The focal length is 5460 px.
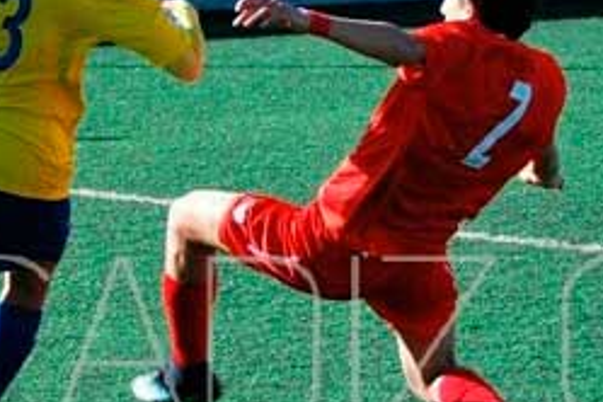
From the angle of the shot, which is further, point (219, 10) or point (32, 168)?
point (219, 10)

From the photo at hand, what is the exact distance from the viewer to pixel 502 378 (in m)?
15.1

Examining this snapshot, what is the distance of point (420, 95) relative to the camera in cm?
1297

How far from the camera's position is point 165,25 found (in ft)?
43.1

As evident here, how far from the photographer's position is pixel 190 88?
28.7 metres

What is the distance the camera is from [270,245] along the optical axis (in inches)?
533

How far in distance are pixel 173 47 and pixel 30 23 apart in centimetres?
35

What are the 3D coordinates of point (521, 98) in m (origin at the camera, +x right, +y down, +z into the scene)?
(0.53, -0.25, 13.04)

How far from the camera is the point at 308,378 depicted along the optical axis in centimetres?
1518

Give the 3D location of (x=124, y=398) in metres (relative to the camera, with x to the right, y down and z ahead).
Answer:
(-0.48, 0.53, 14.81)

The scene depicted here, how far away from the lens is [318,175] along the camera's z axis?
22437mm

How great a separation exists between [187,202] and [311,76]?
15536 mm

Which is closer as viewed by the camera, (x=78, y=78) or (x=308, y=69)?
(x=78, y=78)

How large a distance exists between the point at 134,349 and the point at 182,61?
2.85 metres

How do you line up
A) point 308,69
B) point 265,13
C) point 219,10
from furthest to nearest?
point 219,10
point 308,69
point 265,13

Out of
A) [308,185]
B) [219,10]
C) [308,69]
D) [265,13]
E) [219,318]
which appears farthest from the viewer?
[219,10]

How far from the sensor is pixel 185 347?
1405 cm

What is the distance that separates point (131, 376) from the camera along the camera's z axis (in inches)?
605

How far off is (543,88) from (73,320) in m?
3.88

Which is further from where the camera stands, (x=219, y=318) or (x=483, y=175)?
(x=219, y=318)

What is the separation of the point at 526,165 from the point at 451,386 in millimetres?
721

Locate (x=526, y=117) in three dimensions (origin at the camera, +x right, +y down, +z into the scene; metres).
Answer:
(0.54, -0.20, 13.09)

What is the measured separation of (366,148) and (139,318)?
3.77 meters
